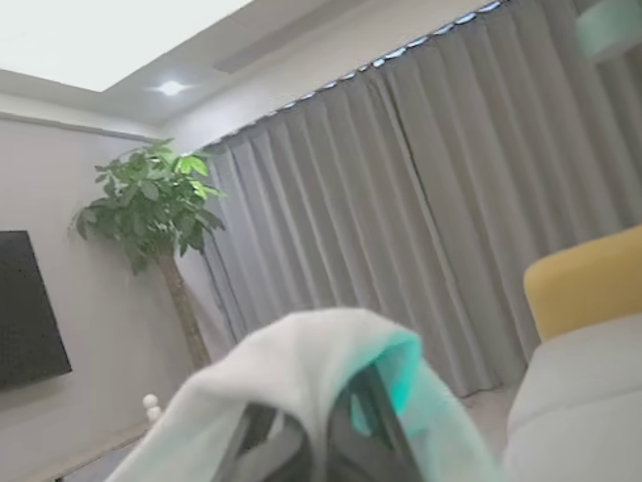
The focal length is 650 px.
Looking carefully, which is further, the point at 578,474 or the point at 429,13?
the point at 429,13

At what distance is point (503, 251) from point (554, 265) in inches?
35.06

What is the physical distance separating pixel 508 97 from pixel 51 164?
251.3cm

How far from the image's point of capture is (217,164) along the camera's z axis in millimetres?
4409

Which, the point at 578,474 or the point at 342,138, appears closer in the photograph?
the point at 578,474

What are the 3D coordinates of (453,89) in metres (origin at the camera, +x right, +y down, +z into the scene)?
(0.755, -0.853, 3.800)

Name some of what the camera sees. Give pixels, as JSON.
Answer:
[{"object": "white sleeve", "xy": [275, 351]}]

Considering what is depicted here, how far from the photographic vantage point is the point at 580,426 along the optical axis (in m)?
1.362

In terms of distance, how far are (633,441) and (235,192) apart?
3.454 meters

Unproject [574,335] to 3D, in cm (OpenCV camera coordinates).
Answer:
(96.9, 36.3, 246.3)

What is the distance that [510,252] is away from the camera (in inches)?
144.43

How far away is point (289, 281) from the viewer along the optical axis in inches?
165.16

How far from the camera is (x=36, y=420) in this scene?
281.5 cm

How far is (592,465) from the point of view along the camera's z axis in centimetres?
112.3

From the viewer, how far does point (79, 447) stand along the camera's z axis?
2.939m

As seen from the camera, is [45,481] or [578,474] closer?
[578,474]

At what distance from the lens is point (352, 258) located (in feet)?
13.236

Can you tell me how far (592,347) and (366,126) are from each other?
221.1 centimetres
